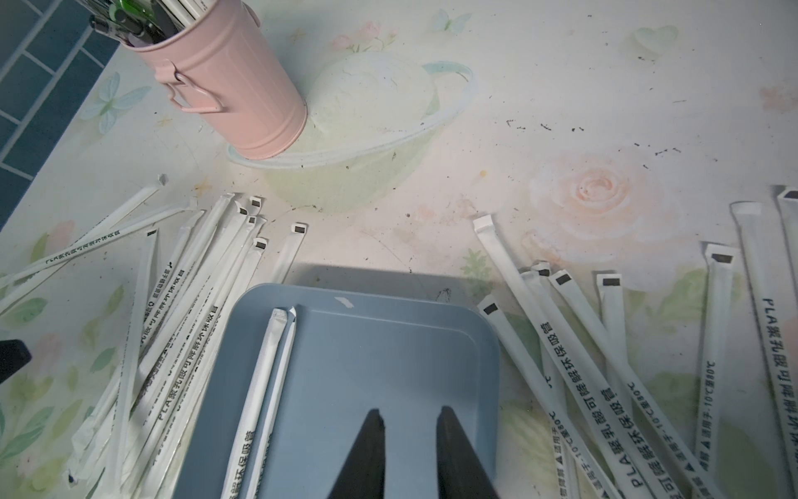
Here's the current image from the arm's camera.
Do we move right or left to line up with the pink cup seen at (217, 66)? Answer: Left for the pink cup seen at (217, 66).
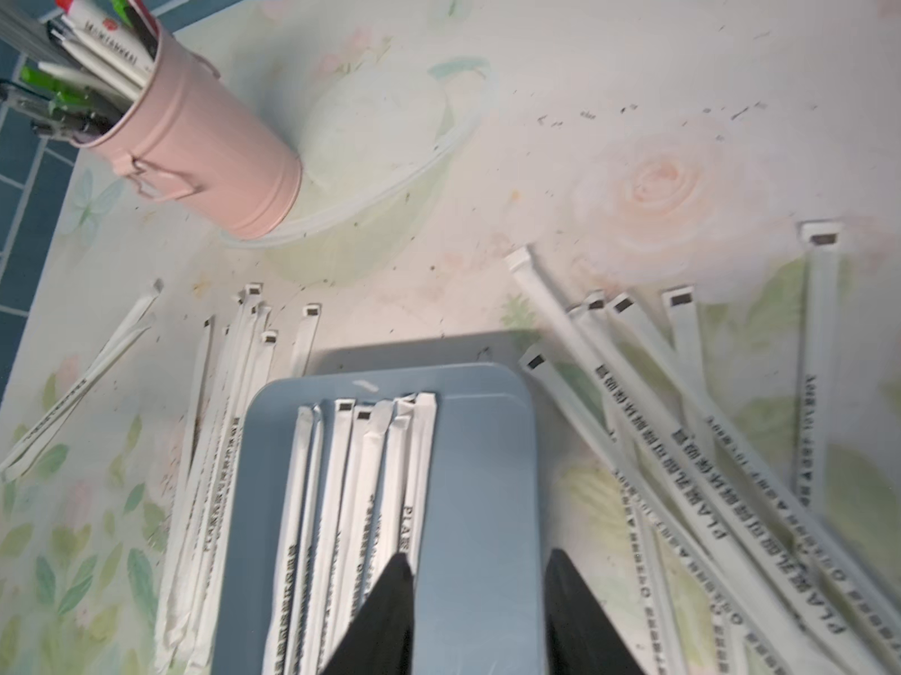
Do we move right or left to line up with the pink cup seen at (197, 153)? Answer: Left for the pink cup seen at (197, 153).
